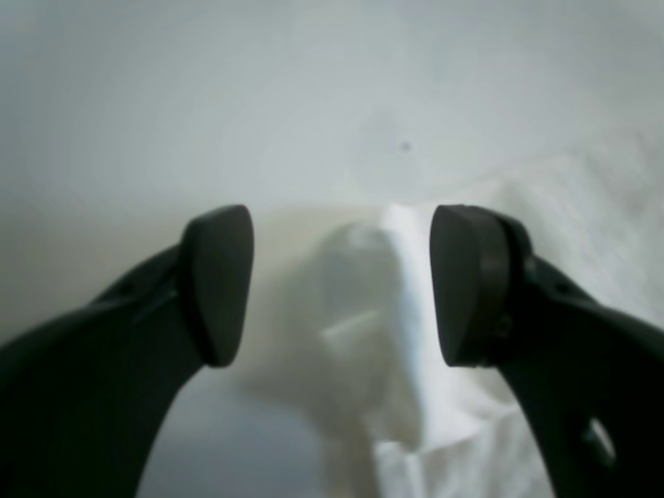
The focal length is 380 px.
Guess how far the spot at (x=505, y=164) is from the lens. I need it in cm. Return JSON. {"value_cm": 14.7}
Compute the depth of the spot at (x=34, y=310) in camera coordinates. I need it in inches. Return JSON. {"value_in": 8.3}
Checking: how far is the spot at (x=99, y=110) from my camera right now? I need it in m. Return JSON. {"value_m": 0.198}
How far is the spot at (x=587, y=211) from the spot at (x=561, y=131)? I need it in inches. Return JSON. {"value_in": 1.3}
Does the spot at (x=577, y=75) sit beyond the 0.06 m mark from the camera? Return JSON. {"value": true}
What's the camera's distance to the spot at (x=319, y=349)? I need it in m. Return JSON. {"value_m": 0.168}
